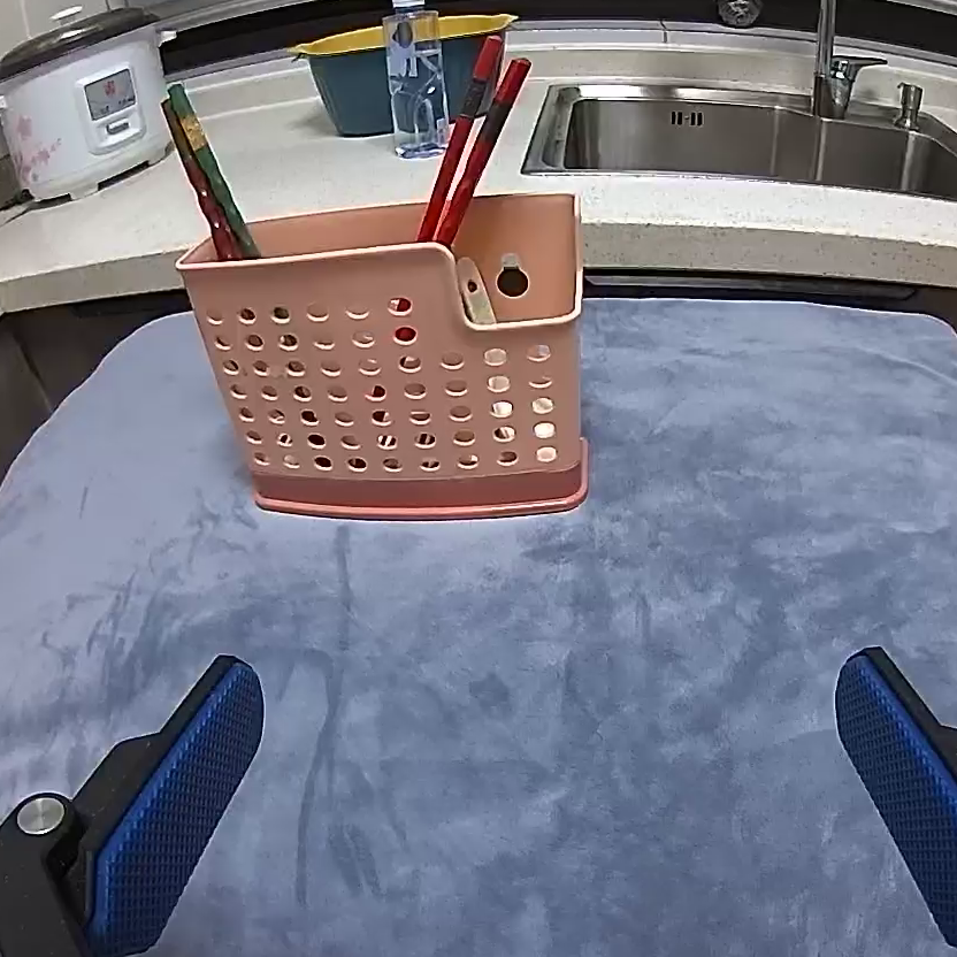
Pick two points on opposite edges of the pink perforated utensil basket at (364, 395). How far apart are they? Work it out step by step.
Physical size ≈ 15.7 cm
Opposite edges: (375, 206), (399, 518)
Apparent size = √((399 - 375)² + (518 - 206)²) = 313 px
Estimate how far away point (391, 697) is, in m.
0.277
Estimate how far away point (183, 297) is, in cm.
57.5
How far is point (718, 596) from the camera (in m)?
0.302
